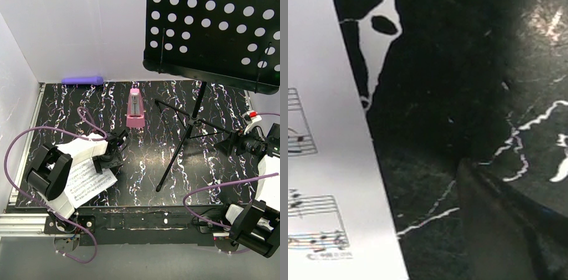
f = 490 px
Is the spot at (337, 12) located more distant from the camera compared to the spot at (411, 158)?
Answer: Nope
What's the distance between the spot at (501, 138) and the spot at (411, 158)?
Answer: Around 0.027 m
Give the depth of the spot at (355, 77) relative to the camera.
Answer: Around 0.132 m
